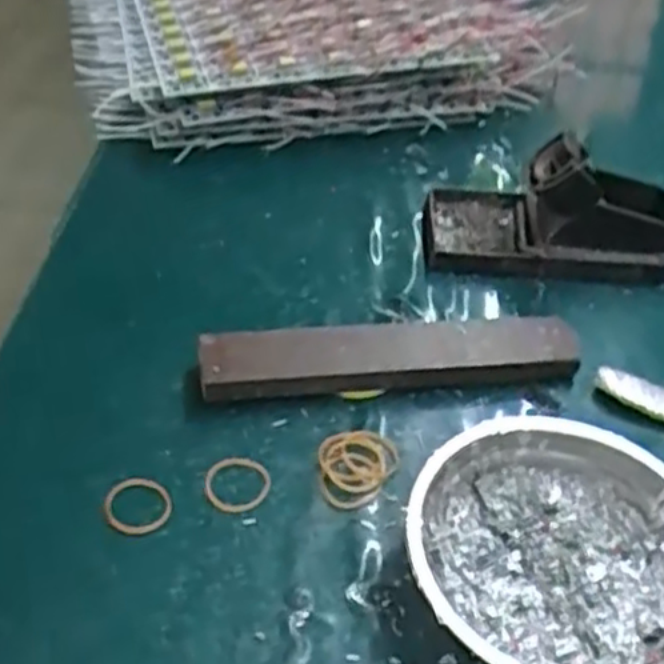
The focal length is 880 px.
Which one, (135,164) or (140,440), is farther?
(135,164)

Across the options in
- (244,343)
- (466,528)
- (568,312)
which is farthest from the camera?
(568,312)

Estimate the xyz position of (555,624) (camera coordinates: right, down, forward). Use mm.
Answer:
(91, 120, 367)

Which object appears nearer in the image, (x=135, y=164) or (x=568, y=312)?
(x=568, y=312)

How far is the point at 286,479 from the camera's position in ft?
1.386

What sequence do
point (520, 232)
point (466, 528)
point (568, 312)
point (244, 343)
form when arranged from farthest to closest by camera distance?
1. point (520, 232)
2. point (568, 312)
3. point (244, 343)
4. point (466, 528)

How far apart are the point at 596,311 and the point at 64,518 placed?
1.022 ft

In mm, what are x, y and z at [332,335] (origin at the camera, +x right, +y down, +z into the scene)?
(0, 2, 460)

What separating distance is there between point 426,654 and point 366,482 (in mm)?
87

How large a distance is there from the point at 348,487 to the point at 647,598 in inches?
5.37

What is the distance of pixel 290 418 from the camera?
0.446 meters

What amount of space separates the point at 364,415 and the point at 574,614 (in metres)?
0.136

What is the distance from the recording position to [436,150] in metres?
0.633

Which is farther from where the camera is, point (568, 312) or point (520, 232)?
point (520, 232)

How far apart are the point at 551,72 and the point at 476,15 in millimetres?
84

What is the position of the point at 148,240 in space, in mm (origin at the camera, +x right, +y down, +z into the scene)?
(-113, -57, 542)

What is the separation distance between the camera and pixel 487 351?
1.506 ft

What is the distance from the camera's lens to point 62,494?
39.5 centimetres

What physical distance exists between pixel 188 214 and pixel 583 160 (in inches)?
9.57

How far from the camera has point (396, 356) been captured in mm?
452

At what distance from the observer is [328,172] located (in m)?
0.598

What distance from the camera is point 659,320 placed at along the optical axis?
514mm

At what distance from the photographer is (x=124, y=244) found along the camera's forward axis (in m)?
0.527
